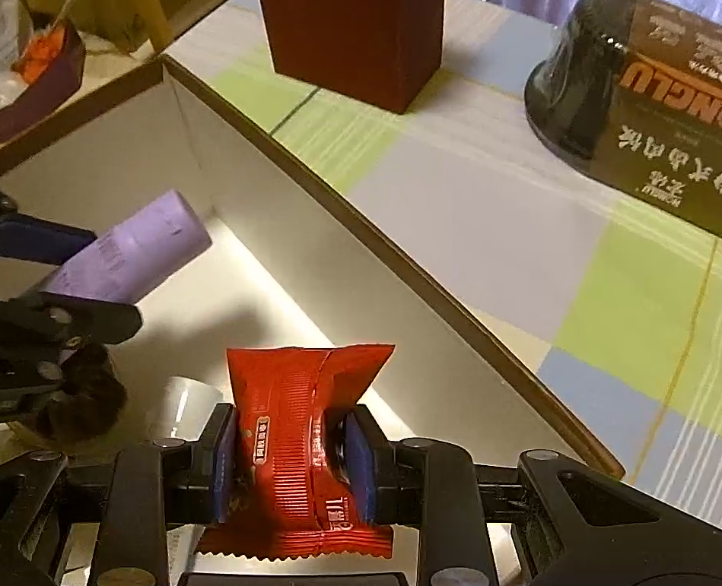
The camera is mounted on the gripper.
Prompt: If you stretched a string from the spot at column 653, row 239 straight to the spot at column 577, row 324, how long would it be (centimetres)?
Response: 8.5

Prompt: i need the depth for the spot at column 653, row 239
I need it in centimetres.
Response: 31.2

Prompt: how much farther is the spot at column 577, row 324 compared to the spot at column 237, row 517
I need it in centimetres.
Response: 16.9

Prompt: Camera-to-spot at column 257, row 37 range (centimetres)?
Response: 42.2

